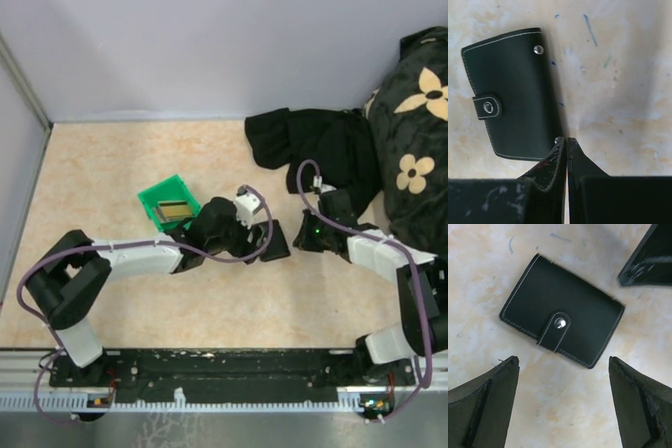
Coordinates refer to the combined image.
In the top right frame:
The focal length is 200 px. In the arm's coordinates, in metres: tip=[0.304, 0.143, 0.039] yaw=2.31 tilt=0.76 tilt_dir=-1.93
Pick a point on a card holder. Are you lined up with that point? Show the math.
Card holder: pixel (513, 93)
Where the gripper would land if it went straight down: (579, 132)
Error right in the picture ≈ -0.049 m
Error up in the picture ≈ 0.032 m
Picture right, in the arm's axes = (cos(yaw), sin(yaw)) = (cos(2.31), sin(2.31)) = (-0.674, 0.739)
Picture up, in the arm's axes = (-sin(yaw), cos(yaw)) = (-0.739, -0.674)
Move = error right × picture right + error up × picture up = -0.049 × (-0.674, 0.739) + 0.032 × (-0.739, -0.674) = (0.009, -0.058) m
New position = tip + move = (0.304, 0.143) + (0.009, -0.058) = (0.313, 0.085) m
Distance to move = √(0.009² + (-0.058)²) = 0.059 m
Lined up (within 0.02 m)? 0.059 ≥ 0.02, so no
